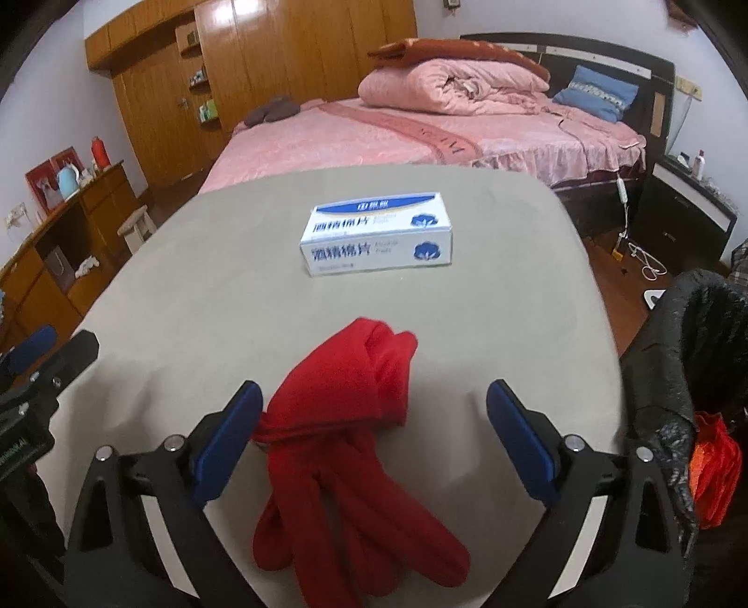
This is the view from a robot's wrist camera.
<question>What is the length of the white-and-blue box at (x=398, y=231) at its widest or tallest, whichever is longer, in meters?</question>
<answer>It measures roughly 0.102 m.</answer>
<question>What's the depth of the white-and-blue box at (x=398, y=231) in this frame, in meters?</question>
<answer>The white-and-blue box at (x=398, y=231) sits about 0.182 m away.</answer>
